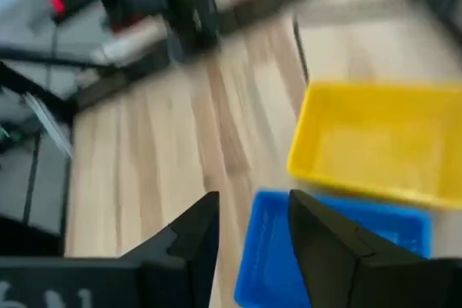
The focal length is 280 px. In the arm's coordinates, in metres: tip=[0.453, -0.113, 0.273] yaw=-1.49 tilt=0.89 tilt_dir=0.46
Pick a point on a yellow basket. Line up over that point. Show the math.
Yellow basket: at (387, 137)
Where the gripper would land: (330, 259)
Error right in the picture ≈ 0.085 m
Error up in the picture ≈ 0.118 m
Picture right, in the arm's axes = (cos(yaw), sin(yaw)) = (cos(-1.49), sin(-1.49)) = (0.081, -0.997)
Picture up, in the arm's axes = (-sin(yaw), cos(yaw)) = (0.997, 0.081)
Move = error right · picture right + error up · picture up = 0.085 · (0.081, -0.997) + 0.118 · (0.997, 0.081) = (0.125, -0.075) m
Target = tip + move = (0.453, -0.113) + (0.125, -0.075) = (0.578, -0.188) m
Length of the move = √(0.125² + (-0.075)²) = 0.146 m
Already lined up (within 0.02 m)? 0.146 ≥ 0.02, so no
